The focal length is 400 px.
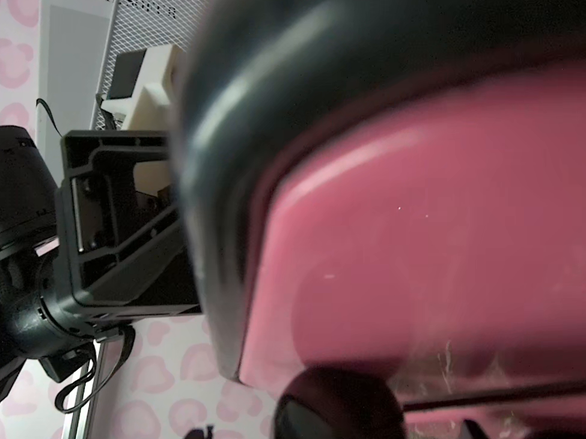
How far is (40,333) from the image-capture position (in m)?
0.23

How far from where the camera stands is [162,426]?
627mm

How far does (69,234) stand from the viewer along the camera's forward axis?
15.2 cm

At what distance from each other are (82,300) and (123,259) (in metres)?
0.02

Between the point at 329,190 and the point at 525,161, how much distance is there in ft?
0.06

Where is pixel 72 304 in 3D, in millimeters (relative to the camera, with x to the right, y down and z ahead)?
(-79, 29, 149)

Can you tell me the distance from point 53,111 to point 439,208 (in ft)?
1.64

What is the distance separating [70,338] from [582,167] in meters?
0.26

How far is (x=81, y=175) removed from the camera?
156 millimetres

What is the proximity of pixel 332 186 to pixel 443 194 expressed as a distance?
0.01 m

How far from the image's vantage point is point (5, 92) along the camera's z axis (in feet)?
1.91

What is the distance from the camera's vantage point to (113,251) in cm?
14.7

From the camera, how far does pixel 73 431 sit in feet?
1.96

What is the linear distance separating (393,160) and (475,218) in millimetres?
11

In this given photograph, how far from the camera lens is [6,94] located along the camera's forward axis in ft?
1.92

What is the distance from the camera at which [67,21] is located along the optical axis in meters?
0.44

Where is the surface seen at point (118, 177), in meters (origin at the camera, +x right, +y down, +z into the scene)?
(-0.070, -0.016, 0.165)

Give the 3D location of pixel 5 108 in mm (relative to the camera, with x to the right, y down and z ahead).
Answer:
(-403, -146, 585)
